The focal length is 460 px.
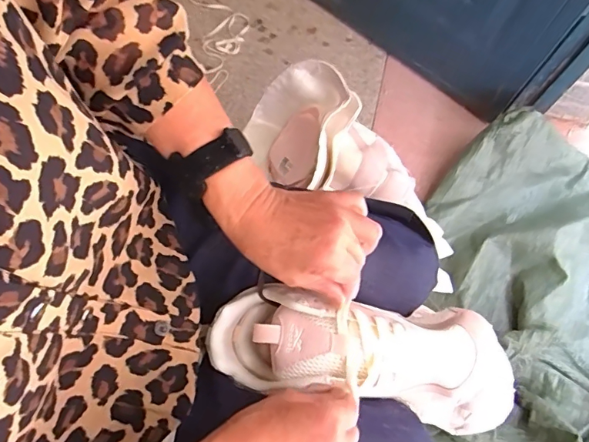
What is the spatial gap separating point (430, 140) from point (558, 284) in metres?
0.41

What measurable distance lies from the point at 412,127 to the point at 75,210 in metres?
0.93

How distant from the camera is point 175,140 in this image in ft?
1.04

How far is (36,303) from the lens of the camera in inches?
8.88

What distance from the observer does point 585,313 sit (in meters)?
0.90

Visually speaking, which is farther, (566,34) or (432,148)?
(432,148)

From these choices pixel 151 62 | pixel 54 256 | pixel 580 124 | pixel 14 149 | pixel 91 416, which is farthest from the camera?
pixel 580 124

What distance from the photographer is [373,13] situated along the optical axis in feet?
3.50

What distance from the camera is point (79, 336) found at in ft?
0.99

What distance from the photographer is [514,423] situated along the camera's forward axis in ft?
2.66

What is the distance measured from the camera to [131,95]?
305 mm

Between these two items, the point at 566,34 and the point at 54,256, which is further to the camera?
the point at 566,34

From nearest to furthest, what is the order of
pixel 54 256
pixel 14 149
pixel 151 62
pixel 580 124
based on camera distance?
pixel 14 149 < pixel 54 256 < pixel 151 62 < pixel 580 124

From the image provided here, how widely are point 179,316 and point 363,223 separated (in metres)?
0.17

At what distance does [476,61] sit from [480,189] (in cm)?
28.4

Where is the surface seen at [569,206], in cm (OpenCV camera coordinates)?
(55.8, -2.9, 91.9)

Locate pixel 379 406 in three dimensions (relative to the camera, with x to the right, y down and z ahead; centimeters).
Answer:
(7.5, 16.4, 40.1)

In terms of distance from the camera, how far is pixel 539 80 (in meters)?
0.95

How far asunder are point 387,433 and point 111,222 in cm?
27.7

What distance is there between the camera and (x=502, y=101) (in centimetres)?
101.0

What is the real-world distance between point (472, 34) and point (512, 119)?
0.647ft

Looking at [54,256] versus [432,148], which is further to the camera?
[432,148]

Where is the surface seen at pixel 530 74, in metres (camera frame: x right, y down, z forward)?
(0.480, -0.299, 0.927)
